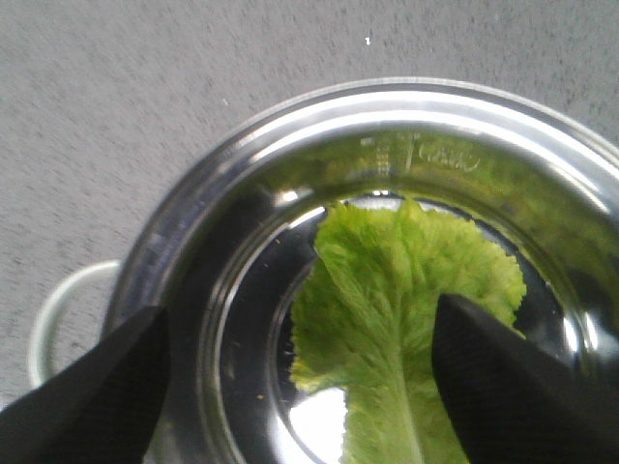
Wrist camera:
Hey, which is nearer the camera, the spot at pixel (389,186) or the spot at pixel (62,139)? Answer: the spot at pixel (389,186)
In three-dimensional space, how far apart are the spot at pixel (25,276) and the spot at pixel (389,186)? (Unit: cm) Answer: 27.6 centimeters
Is the spot at pixel (294,370) further away from the camera than the spot at pixel (25,276)? Answer: no
How far off is the spot at pixel (322,98) from whoever took this picture? (Unit: cm) Answer: 22.4 centimeters
Compute the depth of the spot at pixel (104,398) in camera coordinates. (Unit: cm) Answer: 8.3 centimeters
Where along the depth axis is the spot at pixel (587,410), counting from the camera? (Unit: cm) Answer: 7.0 centimeters
For the log: distance between the spot at pixel (322,98) and the spot at pixel (104,398)? (Unit: cm) Answer: 17.1 centimeters
